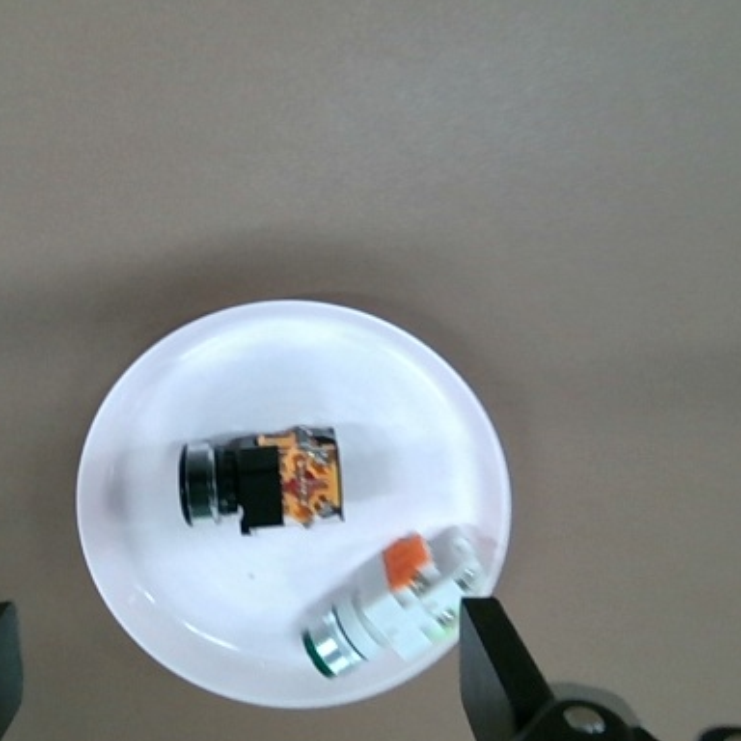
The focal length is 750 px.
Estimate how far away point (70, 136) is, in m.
0.310
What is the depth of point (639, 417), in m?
0.324
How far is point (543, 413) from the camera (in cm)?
32.5
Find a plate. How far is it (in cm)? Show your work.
Pixel: (213, 599)
Edges: (173, 670), (409, 335)
Size in pixels = √((409 − 173)² + (670 − 335)²) = 410 px
Physical size ≈ 18.4 cm
Distance from the camera = focal length × physical size / size in pixels = 750 × 18.4 / 410 = 33.7 cm
